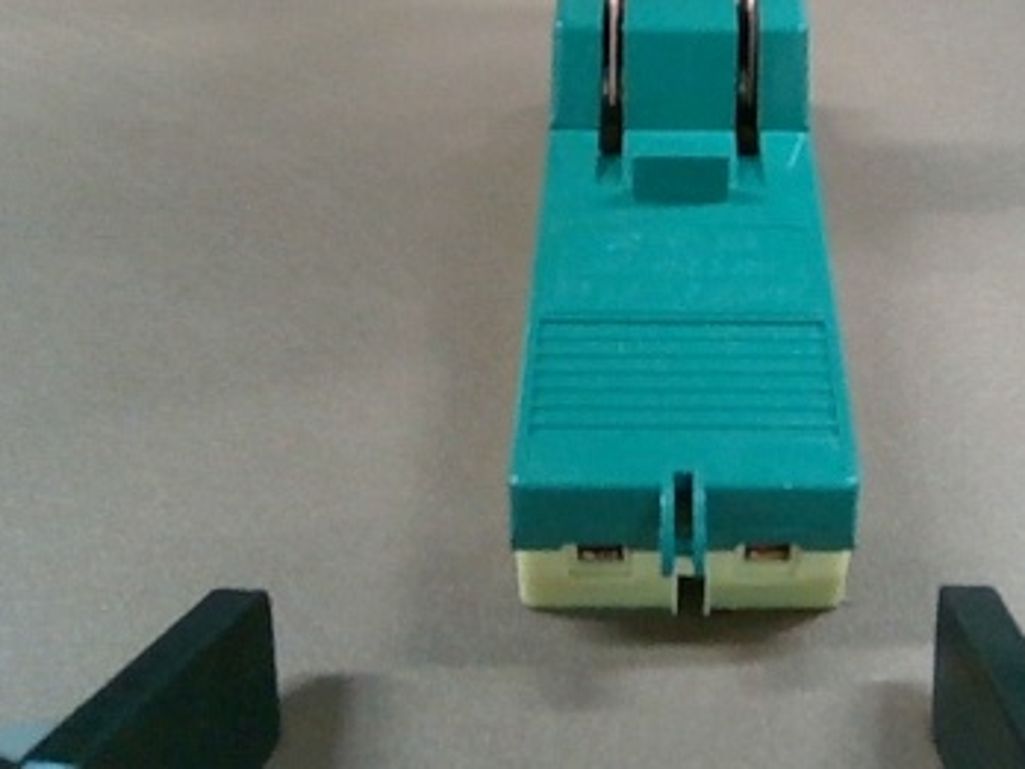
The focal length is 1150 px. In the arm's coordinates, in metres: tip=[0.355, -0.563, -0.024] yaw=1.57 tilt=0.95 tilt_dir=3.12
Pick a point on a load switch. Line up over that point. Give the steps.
Load switch: at (678, 328)
Where the gripper would land: (600, 653)
Gap right in the image ≈ 0.012 m
Gap up in the image ≈ 0.024 m
Image right, in the arm's axes = (cos(yaw), sin(yaw)) = (cos(1.57), sin(1.57)) = (0.001, 1.000)
Image up, in the arm's axes = (-sin(yaw), cos(yaw)) = (-1.000, 0.001)
Move = gap right · image right + gap up · image up = 0.012 · (0.001, 1.000) + 0.024 · (-1.000, 0.001) = (-0.024, 0.012) m
Target = tip + move = (0.355, -0.563) + (-0.024, 0.012) = (0.331, -0.551) m
Distance to move = √((-0.024)² + 0.012²) = 0.027 m
Lined up to begin with (within 0.02 m)? 0.027 ≥ 0.02, so no
